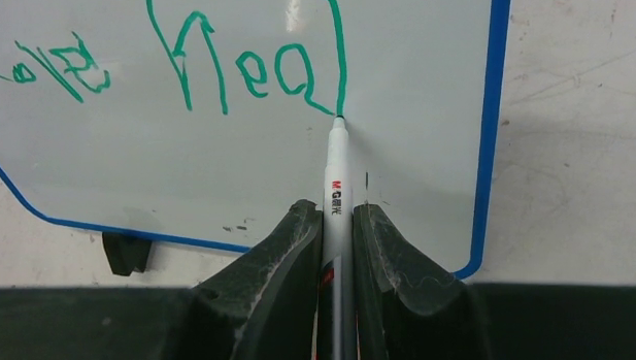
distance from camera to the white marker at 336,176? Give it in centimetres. 15.4 cm
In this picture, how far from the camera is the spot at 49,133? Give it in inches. 9.9 in
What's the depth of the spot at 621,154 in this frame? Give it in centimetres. 24.4 cm
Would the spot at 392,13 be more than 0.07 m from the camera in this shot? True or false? True
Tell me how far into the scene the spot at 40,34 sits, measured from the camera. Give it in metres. 0.207 m
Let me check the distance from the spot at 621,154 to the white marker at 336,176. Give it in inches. 7.5 in
